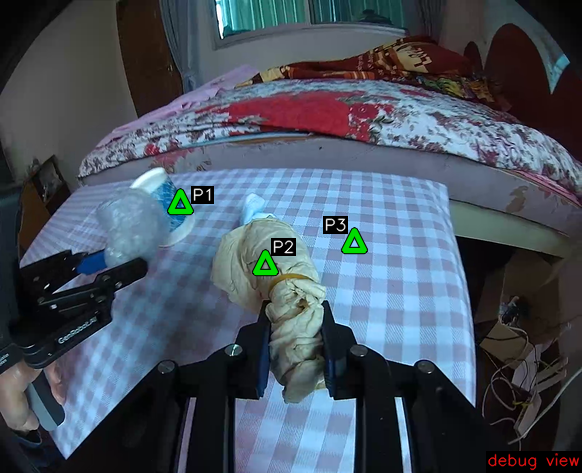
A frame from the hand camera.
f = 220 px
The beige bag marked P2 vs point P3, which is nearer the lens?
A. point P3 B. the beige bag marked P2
B. the beige bag marked P2
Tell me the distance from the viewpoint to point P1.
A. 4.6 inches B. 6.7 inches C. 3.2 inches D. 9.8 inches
D. 9.8 inches
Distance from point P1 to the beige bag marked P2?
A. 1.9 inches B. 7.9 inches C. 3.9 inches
B. 7.9 inches
